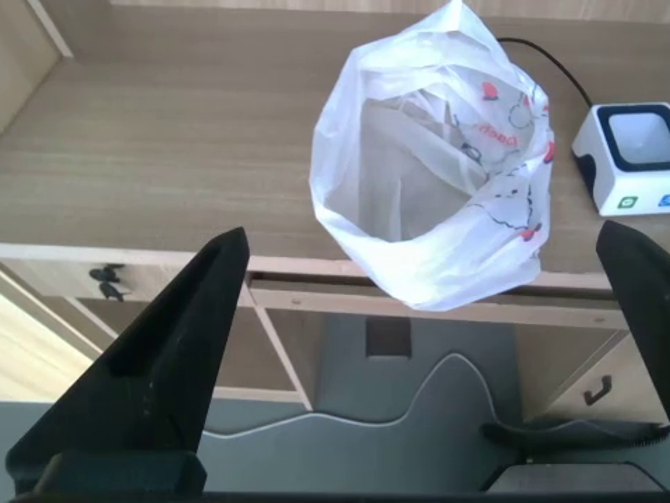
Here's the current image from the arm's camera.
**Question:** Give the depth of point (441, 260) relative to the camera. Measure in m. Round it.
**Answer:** ~0.38 m

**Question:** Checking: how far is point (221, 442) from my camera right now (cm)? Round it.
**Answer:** ~106 cm

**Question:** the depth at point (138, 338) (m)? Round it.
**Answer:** ~0.09 m

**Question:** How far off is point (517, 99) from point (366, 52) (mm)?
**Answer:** ~181 mm

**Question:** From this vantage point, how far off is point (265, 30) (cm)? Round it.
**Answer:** ~72 cm

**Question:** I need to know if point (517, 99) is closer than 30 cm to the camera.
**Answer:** no

